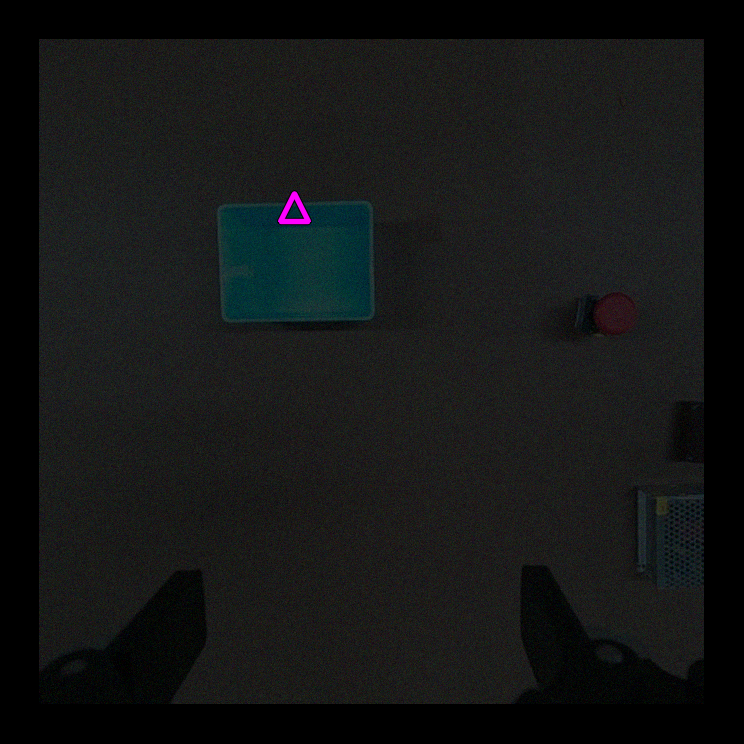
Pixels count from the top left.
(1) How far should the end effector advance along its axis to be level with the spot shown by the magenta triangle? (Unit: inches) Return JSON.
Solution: {"value_in": 13.7}
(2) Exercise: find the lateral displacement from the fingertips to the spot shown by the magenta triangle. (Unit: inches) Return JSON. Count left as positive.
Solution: {"left_in": 3.4}
